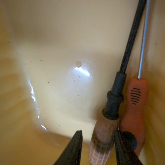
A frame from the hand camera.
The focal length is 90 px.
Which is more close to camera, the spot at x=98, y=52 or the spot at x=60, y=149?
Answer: Pretty sure it's the spot at x=98, y=52.
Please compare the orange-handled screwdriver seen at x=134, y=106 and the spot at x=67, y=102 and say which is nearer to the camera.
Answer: It's the orange-handled screwdriver seen at x=134, y=106.
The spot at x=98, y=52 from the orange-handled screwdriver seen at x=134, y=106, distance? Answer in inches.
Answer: approx 2.4 in
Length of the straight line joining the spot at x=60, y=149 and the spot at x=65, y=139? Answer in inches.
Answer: My estimate is 0.5 in.
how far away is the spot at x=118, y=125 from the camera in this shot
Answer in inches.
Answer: The depth is 3.8 in.
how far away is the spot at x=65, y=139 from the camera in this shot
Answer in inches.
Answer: Around 5.7 in.
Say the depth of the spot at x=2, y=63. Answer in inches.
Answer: Close to 4.2 in.
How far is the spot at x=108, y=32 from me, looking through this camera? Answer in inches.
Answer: About 3.3 in from the camera.
